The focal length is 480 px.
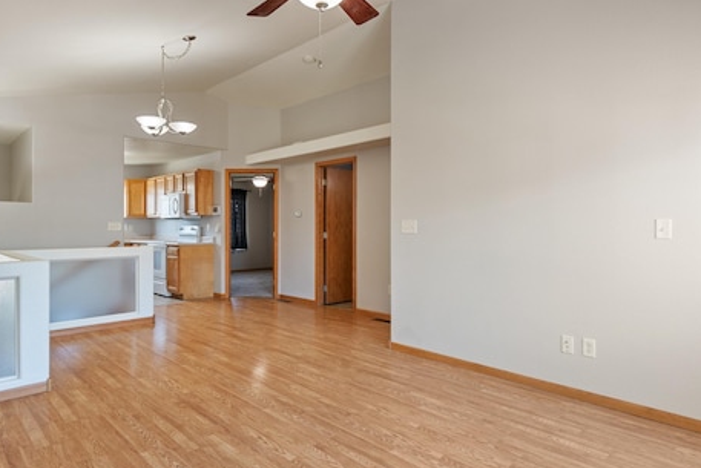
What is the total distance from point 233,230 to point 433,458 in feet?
31.9

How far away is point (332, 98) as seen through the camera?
6610 mm

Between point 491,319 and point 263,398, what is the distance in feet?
5.98

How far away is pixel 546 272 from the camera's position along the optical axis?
137 inches

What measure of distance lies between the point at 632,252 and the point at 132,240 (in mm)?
8099

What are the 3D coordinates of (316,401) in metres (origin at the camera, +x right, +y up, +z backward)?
(-0.23, -1.10, -3.21)

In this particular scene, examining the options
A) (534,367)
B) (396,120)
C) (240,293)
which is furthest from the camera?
(240,293)

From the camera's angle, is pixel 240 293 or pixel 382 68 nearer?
pixel 382 68

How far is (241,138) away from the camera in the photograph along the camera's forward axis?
24.0ft

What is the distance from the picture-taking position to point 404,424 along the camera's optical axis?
2.89 meters

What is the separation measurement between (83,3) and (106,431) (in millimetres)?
2780

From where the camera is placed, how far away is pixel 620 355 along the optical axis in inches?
125

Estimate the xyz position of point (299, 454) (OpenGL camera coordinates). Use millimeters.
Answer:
(-263, -1118, -2491)

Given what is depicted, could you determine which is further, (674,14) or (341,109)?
(341,109)

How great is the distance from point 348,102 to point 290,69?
36.8 inches

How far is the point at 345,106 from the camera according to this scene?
640 cm

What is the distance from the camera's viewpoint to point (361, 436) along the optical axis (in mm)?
2712

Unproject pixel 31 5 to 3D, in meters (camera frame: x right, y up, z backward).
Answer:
(-2.13, 1.53, -2.98)

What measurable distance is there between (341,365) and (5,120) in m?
4.85

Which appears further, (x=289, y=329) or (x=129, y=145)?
(x=129, y=145)

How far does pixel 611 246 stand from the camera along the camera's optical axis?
3.18m

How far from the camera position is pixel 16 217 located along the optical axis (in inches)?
213

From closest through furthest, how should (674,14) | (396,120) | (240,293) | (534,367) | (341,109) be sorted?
(674,14)
(534,367)
(396,120)
(341,109)
(240,293)
